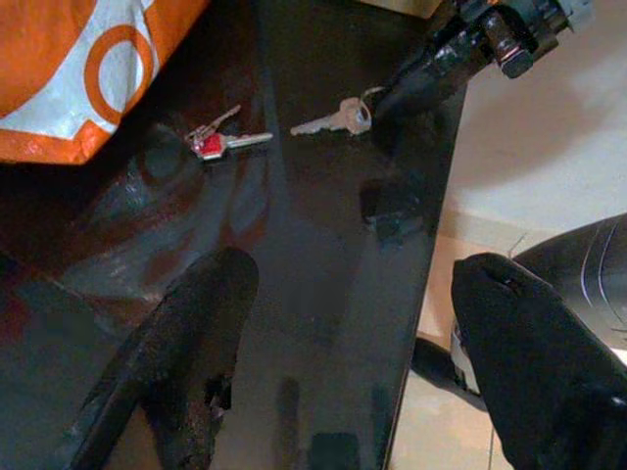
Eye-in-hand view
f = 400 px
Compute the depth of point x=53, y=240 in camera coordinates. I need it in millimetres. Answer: Roughly 227 millimetres
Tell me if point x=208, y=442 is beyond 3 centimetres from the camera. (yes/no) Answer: Yes
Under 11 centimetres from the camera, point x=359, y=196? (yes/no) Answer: No
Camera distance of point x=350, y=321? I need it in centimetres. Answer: Roughly 20.8 centimetres
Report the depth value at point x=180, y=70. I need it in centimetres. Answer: Roughly 29.7 centimetres
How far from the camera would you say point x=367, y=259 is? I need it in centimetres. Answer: Roughly 22.5 centimetres
